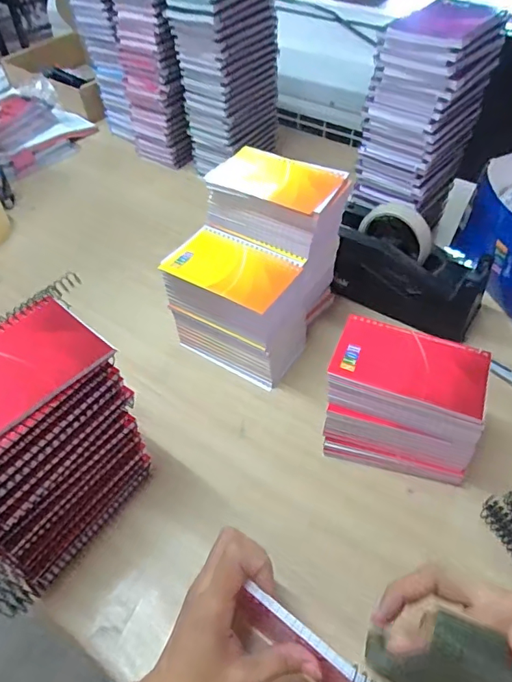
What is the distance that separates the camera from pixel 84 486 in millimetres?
391

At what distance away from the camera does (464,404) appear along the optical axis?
1.298 feet

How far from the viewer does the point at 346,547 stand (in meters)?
0.440

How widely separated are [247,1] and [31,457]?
0.654 metres

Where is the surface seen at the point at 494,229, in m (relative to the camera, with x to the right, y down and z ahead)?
(0.285, -0.134, 0.577)

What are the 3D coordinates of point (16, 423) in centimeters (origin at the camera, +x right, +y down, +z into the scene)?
(-15.5, 5.4, 31.2)

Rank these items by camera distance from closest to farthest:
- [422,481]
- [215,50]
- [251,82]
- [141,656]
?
1. [141,656]
2. [422,481]
3. [215,50]
4. [251,82]

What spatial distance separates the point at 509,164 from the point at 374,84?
193 mm

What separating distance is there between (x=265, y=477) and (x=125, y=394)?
0.553ft

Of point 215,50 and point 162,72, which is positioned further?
point 162,72

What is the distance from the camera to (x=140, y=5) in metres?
0.712

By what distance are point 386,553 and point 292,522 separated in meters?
0.089

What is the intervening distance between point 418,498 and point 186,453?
22.5 cm

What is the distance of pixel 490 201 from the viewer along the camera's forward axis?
57.7cm

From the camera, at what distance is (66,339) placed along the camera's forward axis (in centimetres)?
34.9

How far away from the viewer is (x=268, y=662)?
1.021 feet

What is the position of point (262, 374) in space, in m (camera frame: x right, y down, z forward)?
(0.007, 0.037, 0.530)

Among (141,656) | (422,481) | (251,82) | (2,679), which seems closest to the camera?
(141,656)

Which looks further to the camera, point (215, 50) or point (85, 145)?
point (85, 145)

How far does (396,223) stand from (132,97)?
54.2 cm

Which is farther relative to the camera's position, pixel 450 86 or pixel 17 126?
pixel 17 126

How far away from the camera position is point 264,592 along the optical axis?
1.060ft

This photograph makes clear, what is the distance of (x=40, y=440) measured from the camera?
331mm
